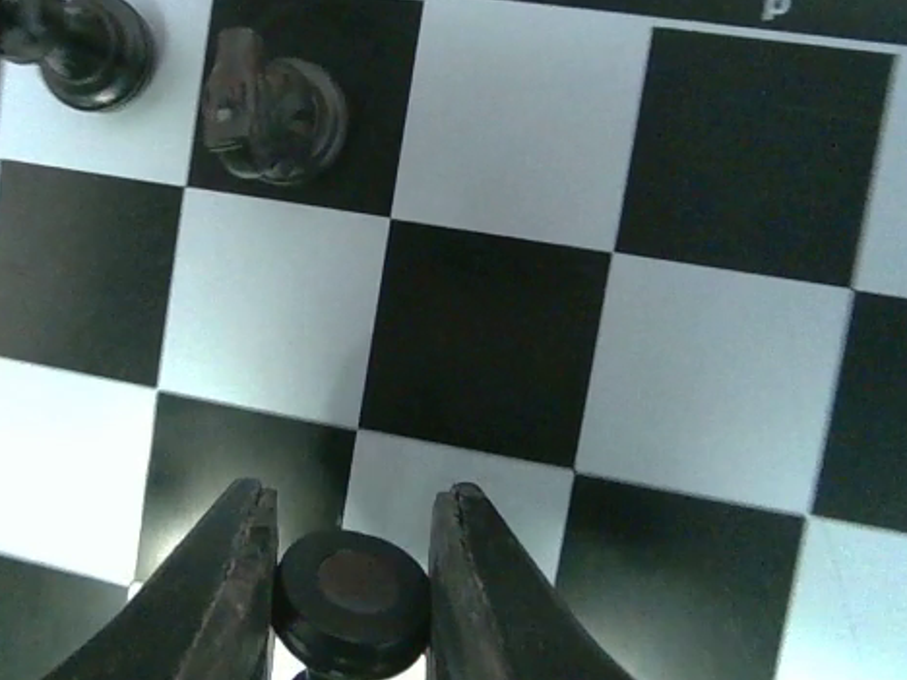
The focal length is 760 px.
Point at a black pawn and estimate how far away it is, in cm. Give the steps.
Pixel: (347, 589)
Edge pixels: (274, 627), (429, 627)
Size in pixels = 429 - 274 = 155 px
Real size ≈ 1.8 cm
Distance from the camera = focal length * real size / size in pixels = 760 * 1.8 / 155 = 8.8 cm
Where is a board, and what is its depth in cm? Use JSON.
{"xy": [625, 268], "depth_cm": 10.5}
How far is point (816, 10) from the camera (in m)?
0.100
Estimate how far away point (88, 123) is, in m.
0.117
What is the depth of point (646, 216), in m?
0.105
